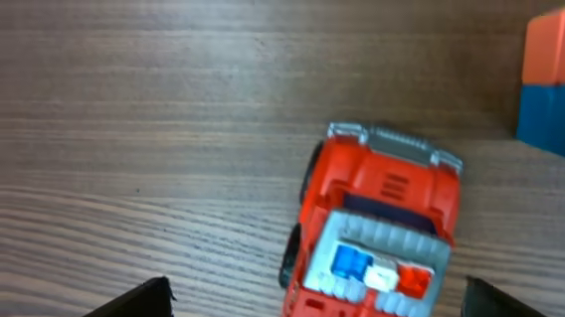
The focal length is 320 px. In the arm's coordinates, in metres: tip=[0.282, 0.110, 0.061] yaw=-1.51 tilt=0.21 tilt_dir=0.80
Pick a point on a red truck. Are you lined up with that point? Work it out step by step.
Red truck: pixel (373, 238)
Going straight down, the gripper lands at: (317, 284)
Error right in the image ≈ 0.016 m
Error up in the image ≈ 0.015 m
Image right, in the arm's axes = (cos(yaw), sin(yaw)) = (cos(-1.51), sin(-1.51)) = (0.061, -0.998)
Image up, in the arm's axes = (-sin(yaw), cos(yaw)) = (0.998, 0.061)
Move = error right · image right + error up · image up = 0.016 · (0.061, -0.998) + 0.015 · (0.998, 0.061) = (0.016, -0.015) m
Target = tip + move = (0.282, 0.110) + (0.016, -0.015) = (0.298, 0.095) m
Length of the move = √(0.016² + (-0.015)²) = 0.022 m
Lined up (within 0.02 m)? 0.022 ≥ 0.02, so no
